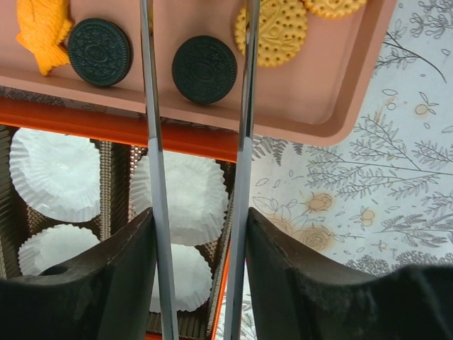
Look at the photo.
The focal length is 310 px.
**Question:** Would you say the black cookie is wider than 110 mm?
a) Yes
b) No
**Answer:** b) No

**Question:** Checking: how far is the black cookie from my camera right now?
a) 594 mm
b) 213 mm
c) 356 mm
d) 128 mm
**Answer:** b) 213 mm

